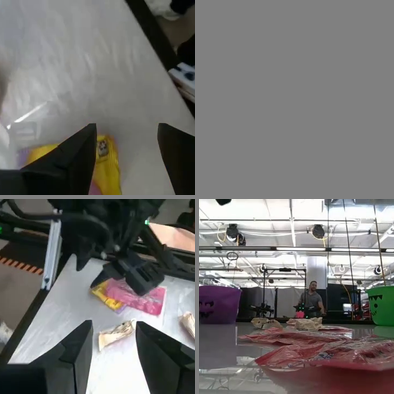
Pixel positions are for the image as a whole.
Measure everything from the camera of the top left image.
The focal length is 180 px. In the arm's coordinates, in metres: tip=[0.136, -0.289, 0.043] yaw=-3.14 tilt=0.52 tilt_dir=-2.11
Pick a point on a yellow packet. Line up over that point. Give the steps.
Yellow packet: at (105, 164)
Spot straight below the gripper: (108, 130)
Error right in the picture ~ -0.005 m
Error up in the picture ~ -0.026 m
Picture right, in the arm's axes = (cos(yaw), sin(yaw)) = (cos(-3.14), sin(-3.14)) = (-1.000, -0.002)
Picture up, in the arm's axes = (-sin(yaw), cos(yaw)) = (0.002, -1.000)
Move = error right * picture right + error up * picture up = -0.005 * (-1.000, -0.002) + (-0.026) * (0.002, -1.000) = (0.005, 0.026) m
New position = tip + move = (0.136, -0.289) + (0.005, 0.026) = (0.141, -0.263) m
Distance to move = sqrt(0.005**2 + 0.026**2) = 0.026 m
Lined up before moving (within 0.02 m)? 0.026 >= 0.02, so no
